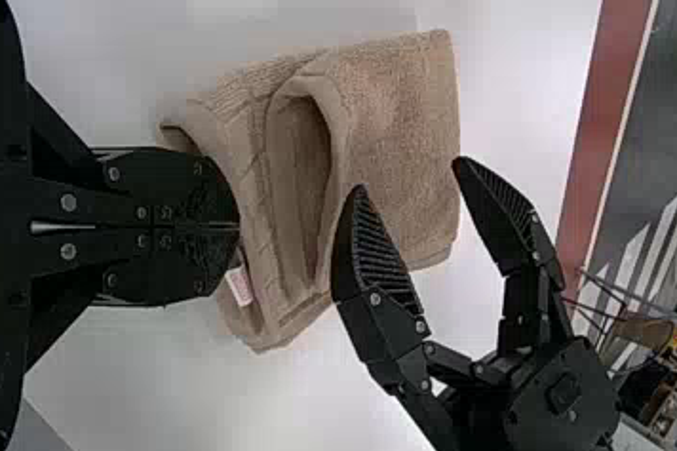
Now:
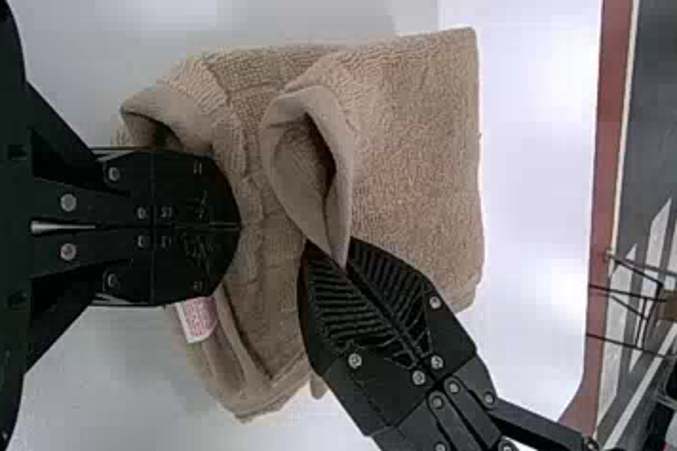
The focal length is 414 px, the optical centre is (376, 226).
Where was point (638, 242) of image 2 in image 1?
[610, 261]
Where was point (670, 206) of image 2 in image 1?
[647, 231]
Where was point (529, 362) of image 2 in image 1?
hidden
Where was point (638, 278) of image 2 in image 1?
[604, 296]
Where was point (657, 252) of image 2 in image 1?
[627, 273]
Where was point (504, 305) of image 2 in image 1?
[464, 326]
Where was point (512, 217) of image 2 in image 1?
[480, 258]
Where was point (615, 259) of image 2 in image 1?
[586, 275]
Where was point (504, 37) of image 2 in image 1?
[494, 122]
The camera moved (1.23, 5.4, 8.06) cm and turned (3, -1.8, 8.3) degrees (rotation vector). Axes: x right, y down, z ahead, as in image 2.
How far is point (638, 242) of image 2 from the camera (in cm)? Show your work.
In image 1: (610, 261)
Lens distortion: small
With the camera's turn undone = (610, 261) rotated by (-3, 1.8, -8.3) degrees = (633, 248)
Parallax in y = 248 - 242 = 6 px, too small to triangulate
Depth by eye ≈ 375.1 cm
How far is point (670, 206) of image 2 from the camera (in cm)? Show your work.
In image 1: (647, 231)
Lens distortion: small
With the camera's turn undone = (647, 231) rotated by (-3, 1.8, -8.3) degrees = (665, 212)
Parallax in y = 212 - 206 = 6 px, too small to triangulate
Depth by eye ≈ 421.1 cm
